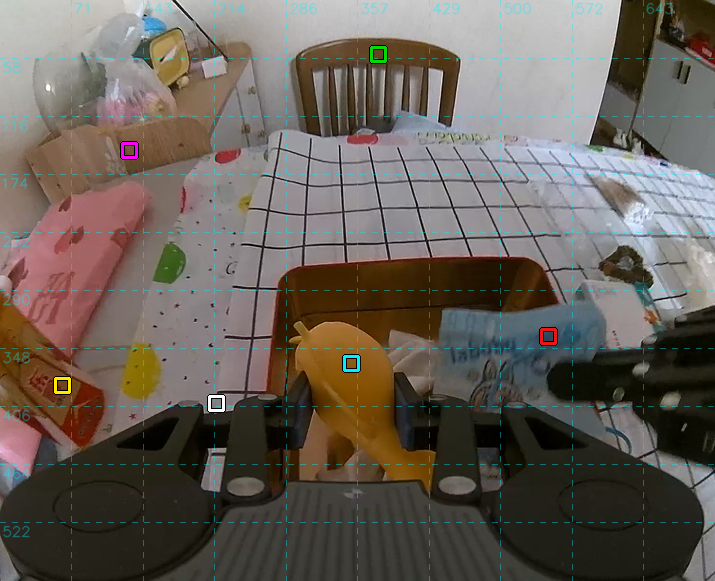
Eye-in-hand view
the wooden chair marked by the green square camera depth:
32.6 inches
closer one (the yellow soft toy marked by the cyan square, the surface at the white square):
The yellow soft toy marked by the cyan square
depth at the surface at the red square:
5.5 inches
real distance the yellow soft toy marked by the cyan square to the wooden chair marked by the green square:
37.9 inches
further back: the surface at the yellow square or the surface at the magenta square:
The surface at the magenta square
